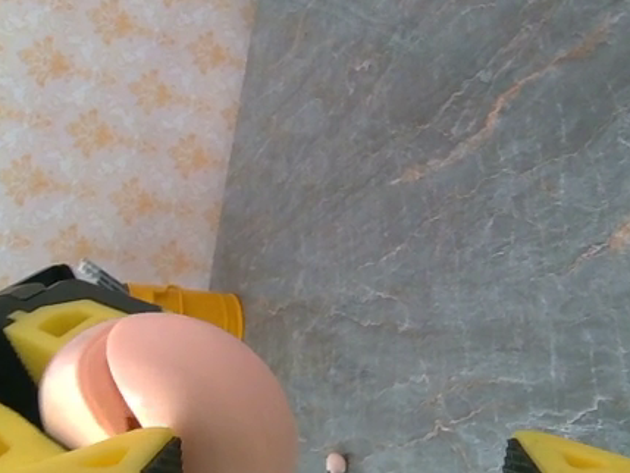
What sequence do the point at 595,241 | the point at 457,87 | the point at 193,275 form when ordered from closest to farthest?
1. the point at 595,241
2. the point at 457,87
3. the point at 193,275

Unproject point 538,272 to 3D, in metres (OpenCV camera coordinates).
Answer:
(0.112, 0.018, 0.281)

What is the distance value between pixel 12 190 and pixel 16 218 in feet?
0.11

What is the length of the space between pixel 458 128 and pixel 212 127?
50.2 centimetres

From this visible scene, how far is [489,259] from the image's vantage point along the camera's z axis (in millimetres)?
311

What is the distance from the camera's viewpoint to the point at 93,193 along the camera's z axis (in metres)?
0.72

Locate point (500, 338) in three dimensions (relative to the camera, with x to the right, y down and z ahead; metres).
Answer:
(0.097, 0.054, 0.296)

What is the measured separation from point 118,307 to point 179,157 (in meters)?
0.64

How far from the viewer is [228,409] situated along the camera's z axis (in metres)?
0.10

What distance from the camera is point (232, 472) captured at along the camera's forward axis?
97mm

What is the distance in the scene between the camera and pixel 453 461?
31.1cm

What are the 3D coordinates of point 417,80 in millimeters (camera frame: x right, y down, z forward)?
(72, -109, 397)

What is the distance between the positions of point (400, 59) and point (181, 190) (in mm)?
434

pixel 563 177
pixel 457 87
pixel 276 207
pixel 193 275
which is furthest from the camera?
pixel 193 275

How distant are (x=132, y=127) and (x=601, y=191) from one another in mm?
618

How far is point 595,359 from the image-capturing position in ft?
0.81

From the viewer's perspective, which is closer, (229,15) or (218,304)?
(218,304)

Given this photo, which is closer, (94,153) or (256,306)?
(256,306)

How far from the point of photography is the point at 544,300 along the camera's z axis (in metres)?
0.28

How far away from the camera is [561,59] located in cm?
28.8

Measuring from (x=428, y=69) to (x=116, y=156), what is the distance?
0.48 meters

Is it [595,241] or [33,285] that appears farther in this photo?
[595,241]

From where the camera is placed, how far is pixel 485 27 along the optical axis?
0.34 metres
